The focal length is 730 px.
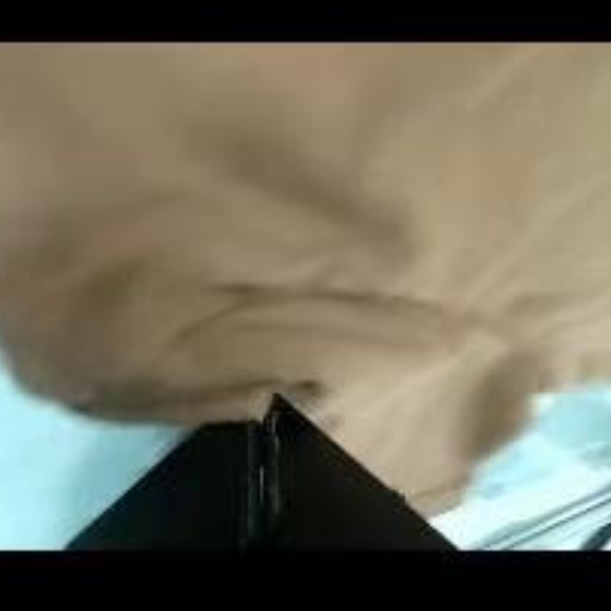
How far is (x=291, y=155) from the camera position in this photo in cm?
15.5

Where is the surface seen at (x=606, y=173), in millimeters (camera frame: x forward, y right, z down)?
(239, 97, -42)

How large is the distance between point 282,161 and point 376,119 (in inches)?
0.98

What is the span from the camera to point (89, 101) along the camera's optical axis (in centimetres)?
12.2

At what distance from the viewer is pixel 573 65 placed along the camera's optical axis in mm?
193

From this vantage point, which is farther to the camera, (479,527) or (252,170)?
(479,527)

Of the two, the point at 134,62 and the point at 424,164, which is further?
the point at 424,164

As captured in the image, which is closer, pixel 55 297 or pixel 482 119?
pixel 55 297

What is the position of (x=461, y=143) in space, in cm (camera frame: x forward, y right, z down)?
(18.6, 3.9, -4.1)

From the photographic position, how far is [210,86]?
0.133 m

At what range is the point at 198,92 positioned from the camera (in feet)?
0.434

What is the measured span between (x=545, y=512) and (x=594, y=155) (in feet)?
1.031

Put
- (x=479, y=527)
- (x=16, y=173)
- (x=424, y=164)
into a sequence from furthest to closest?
(x=479, y=527) > (x=424, y=164) > (x=16, y=173)

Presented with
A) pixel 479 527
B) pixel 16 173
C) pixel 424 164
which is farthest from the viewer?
pixel 479 527

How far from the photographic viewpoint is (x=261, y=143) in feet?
0.486

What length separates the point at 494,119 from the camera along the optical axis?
0.617 ft

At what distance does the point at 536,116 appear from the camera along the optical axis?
198 millimetres

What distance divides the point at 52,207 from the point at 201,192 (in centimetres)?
3.0

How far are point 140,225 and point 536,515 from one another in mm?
399

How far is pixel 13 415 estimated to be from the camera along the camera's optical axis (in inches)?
6.08

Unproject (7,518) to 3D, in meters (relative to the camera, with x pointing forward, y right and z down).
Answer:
(0.174, -0.073, 0.052)

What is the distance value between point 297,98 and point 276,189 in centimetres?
2.1
